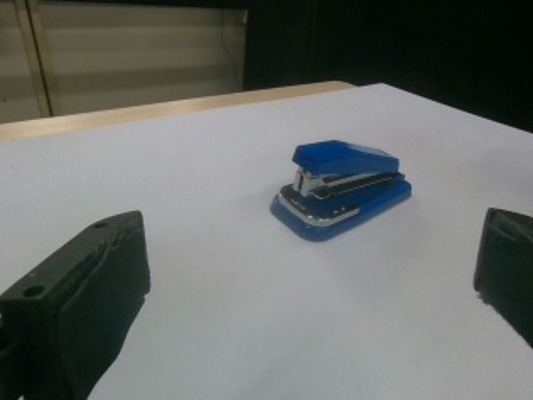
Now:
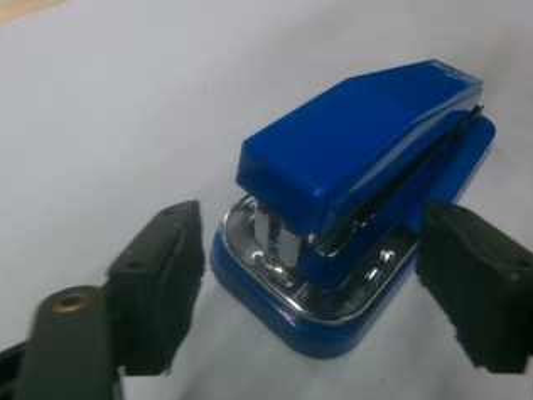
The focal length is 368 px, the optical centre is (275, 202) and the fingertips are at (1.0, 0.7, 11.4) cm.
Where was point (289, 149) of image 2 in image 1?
[311, 149]
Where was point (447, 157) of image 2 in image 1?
[382, 189]
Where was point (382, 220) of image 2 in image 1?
[345, 198]
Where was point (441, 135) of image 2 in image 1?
[375, 173]
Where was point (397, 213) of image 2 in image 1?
[354, 201]
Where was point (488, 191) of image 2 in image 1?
[403, 210]
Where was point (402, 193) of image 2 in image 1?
[356, 192]
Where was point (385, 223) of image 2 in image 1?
[346, 200]
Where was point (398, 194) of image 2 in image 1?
[354, 191]
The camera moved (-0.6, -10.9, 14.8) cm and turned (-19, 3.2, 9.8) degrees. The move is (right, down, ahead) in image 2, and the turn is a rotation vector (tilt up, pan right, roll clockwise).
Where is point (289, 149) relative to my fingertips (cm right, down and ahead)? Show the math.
Same point in image 1: (311, 149)
Lens distortion: small
Corrected for the turn = (311, 149) rotated by (19, -3.2, -9.8) degrees = (271, 10)
Parallax in y = 10 − 149 = -139 px
Pixels from centre = 10 − 202 = -192 px
Depth = (focal length × move down − pixels from centre × move ahead) ÷ parallax = (368 × (-10.9) − (-192) × 14.8) ÷ (-139) = (-4011.2 − (-2841.6)) ÷ (-139) = -1169.6 ÷ (-139) = 8.4 cm
Right of the camera = (x − centre x) × depth ÷ focal length = (289 − 275) × 8.4 ÷ 368 = 0.3 cm
Down from the camera = (y − centre y) × depth ÷ focal length = (149 − 202) × 8.4 ÷ 368 = -1.2 cm
Offset = (right, down, depth) − fingertips = (0.3, -1.2, 8.4) − (1.0, 0.7, 11.4) = (-0.7, -1.9, -3.0) cm
Between the fingers? no
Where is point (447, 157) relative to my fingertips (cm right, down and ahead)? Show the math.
Same point in image 1: (382, 189)
Lens distortion: small
Corrected for the turn = (382, 189) rotated by (19, -3.2, -9.8) degrees = (352, 44)
Parallax in y = 44 − 157 = -113 px
Pixels from centre = 44 − 202 = -158 px
Depth = (focal length × move down − pixels from centre × move ahead) ÷ parallax = (368 × (-10.9) − (-158) × 14.8) ÷ (-113) = (-4011.2 − (-2338.4)) ÷ (-113) = -1672.8 ÷ (-113) = 14.8 cm
Right of the camera = (x − centre x) × depth ÷ focal length = (447 − 275) × 14.8 ÷ 368 = 6.9 cm
Down from the camera = (y − centre y) × depth ÷ focal length = (157 − 202) × 14.8 ÷ 368 = -1.8 cm
Offset = (right, down, depth) − fingertips = (6.9, -1.8, 14.8) − (1.0, 0.7, 11.4) = (5.9, -2.5, 3.4) cm
Between the fingers? no
